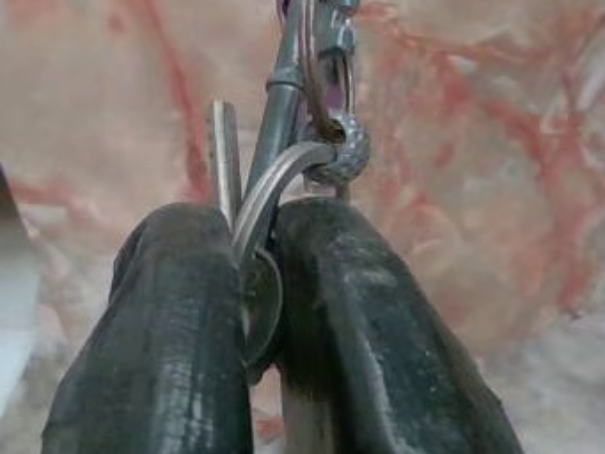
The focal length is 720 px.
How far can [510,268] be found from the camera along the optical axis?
0.749 metres

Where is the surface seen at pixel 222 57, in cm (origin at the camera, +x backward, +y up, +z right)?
(-49.8, 12.1, -5.8)

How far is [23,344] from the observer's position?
45.81 inches

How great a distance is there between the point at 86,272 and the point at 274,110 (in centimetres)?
48.0

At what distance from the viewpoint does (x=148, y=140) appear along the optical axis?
51.0 centimetres

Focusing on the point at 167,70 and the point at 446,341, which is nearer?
the point at 446,341

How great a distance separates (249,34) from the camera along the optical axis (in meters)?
0.497

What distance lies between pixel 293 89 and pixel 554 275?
72.9 centimetres

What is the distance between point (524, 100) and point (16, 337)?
91.5 cm

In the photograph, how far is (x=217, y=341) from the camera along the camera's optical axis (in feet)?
0.207

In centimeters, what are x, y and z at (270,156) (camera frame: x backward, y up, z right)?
(-10.0, 1.0, -0.5)

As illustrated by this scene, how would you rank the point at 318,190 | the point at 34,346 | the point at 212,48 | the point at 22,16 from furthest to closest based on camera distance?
the point at 34,346 > the point at 212,48 > the point at 22,16 > the point at 318,190

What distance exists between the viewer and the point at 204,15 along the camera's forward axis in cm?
47.6

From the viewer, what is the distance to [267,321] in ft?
0.282

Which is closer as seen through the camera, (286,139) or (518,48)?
(286,139)

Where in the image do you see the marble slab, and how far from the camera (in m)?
(520, 31), 0.599 m

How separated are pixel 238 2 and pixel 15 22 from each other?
151mm

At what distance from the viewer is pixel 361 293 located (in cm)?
7.1
